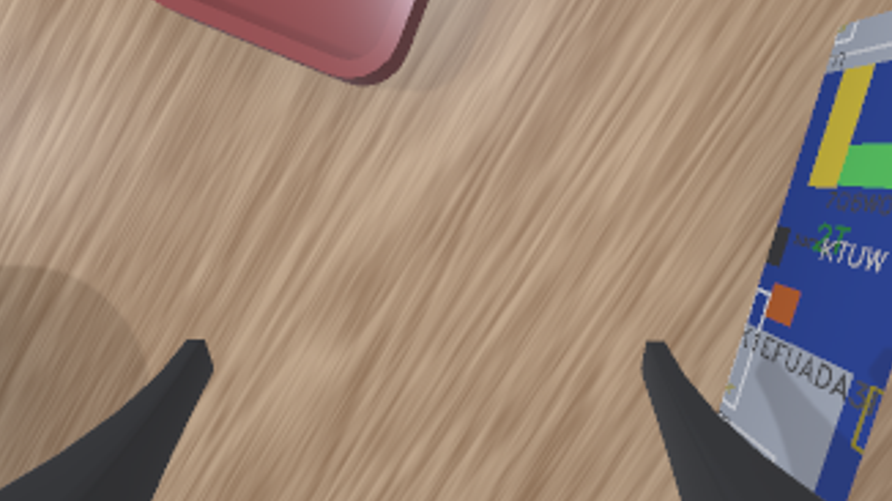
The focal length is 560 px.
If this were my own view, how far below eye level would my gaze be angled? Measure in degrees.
Around 79 degrees
